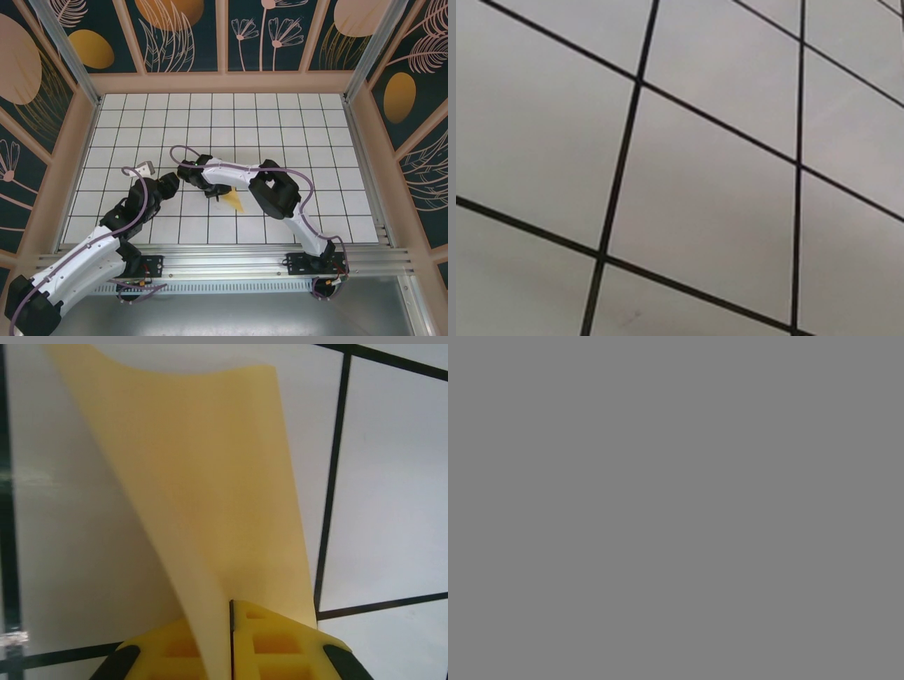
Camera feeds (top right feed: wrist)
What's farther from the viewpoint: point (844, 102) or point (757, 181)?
Out of point (844, 102) and point (757, 181), the one further from the camera is point (844, 102).

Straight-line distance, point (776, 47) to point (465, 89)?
From point (776, 47) to point (465, 89) it is 0.199 m.

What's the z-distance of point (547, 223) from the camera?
Point (547, 223) appears at a camera distance of 0.262 m.

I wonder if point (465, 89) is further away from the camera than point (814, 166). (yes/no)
no

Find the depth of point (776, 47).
Point (776, 47) lies at roughly 0.406 m from the camera.

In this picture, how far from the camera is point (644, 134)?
By my estimate, point (644, 134) is 0.313 m from the camera.

